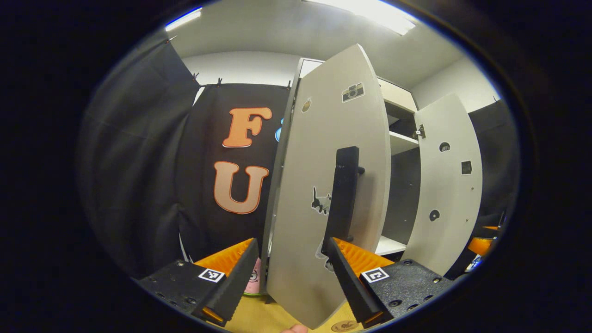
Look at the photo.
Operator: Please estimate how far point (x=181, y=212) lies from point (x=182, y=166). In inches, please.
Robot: 11.5 inches
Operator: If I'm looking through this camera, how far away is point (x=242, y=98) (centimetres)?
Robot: 81.8 centimetres
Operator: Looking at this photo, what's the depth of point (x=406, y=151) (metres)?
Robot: 0.496 metres
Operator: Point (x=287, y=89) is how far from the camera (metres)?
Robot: 0.870 metres
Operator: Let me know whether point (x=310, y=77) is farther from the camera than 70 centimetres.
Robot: no
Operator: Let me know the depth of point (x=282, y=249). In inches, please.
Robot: 11.3 inches
